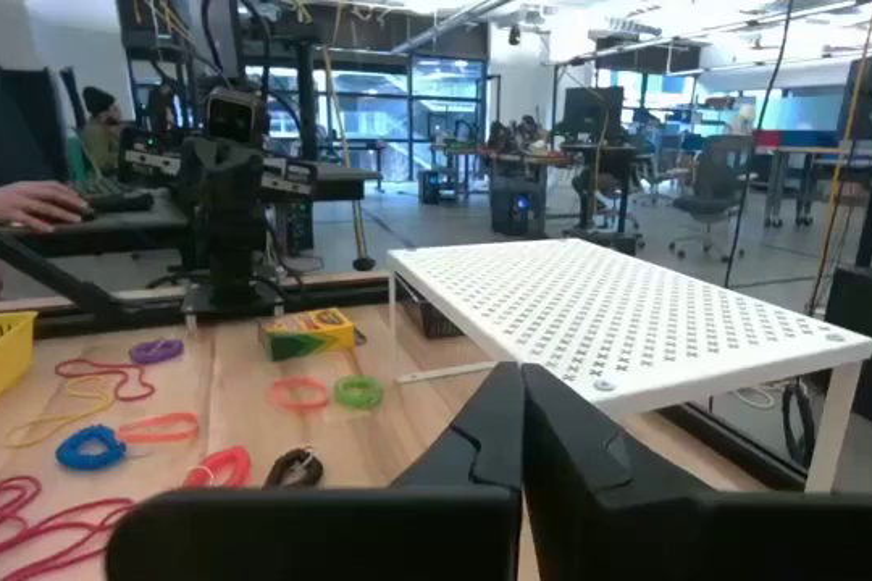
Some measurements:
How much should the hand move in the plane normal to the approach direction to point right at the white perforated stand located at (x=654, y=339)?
right: 9.4 cm and down: 7.8 cm
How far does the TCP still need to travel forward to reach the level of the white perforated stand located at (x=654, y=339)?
18.3 cm
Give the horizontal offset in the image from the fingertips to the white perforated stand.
right: 9.4 cm
